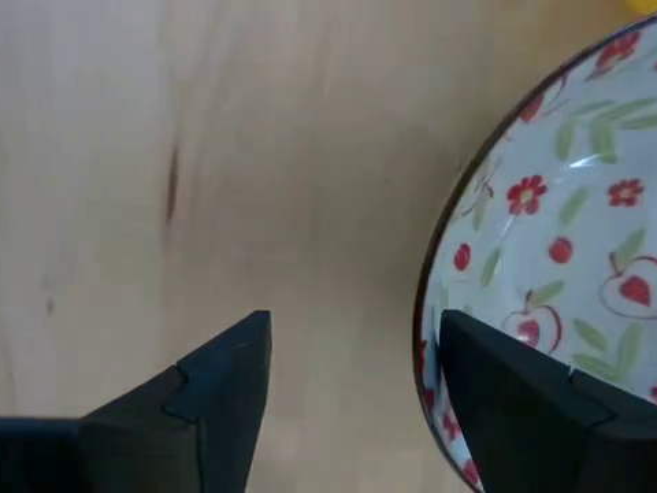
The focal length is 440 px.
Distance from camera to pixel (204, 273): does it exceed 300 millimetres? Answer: no
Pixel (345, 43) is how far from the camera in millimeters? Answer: 128
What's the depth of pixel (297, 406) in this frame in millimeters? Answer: 152
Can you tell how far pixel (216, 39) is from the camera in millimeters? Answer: 121
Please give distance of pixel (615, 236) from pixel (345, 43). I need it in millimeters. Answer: 95
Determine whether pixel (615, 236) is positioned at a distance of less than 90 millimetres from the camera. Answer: no
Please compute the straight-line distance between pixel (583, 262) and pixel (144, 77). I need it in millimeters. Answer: 136
